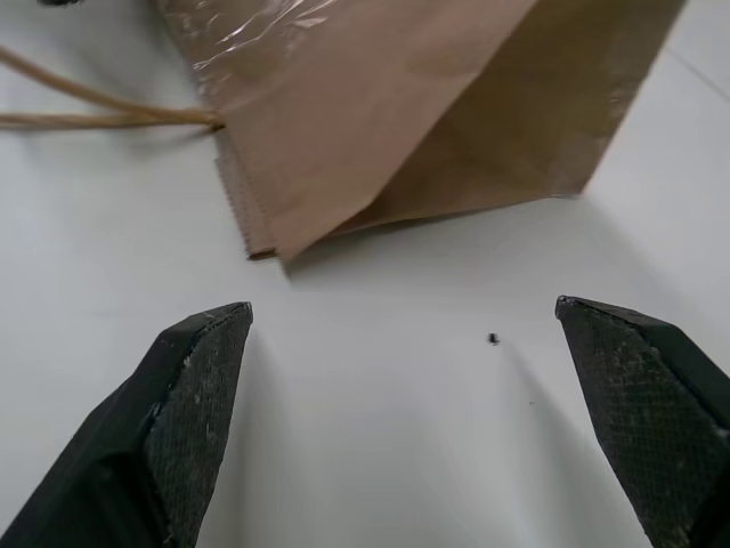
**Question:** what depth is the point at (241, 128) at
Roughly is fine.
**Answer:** 15 cm

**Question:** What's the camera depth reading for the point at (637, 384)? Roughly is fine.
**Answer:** 7 cm

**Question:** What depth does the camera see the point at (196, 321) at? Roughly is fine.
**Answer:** 8 cm

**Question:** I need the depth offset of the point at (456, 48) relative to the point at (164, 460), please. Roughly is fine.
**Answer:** 4 cm

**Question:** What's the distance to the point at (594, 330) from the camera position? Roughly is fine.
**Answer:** 9 cm

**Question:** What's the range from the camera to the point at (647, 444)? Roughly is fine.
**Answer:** 7 cm

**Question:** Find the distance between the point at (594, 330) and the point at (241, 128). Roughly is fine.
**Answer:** 12 cm

